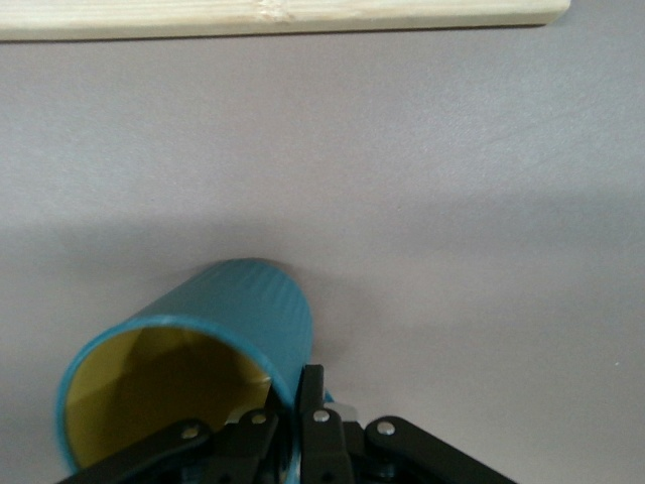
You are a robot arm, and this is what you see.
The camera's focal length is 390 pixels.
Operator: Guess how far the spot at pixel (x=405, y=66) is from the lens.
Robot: approximately 20.0 cm
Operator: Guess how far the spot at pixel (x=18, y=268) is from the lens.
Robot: approximately 21.6 cm
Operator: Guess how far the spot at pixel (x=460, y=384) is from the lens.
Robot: approximately 22.5 cm
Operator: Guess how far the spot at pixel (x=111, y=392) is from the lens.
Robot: approximately 15.9 cm
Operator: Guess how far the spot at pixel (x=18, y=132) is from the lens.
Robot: approximately 20.5 cm
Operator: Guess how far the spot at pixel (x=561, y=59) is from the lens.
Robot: approximately 19.9 cm
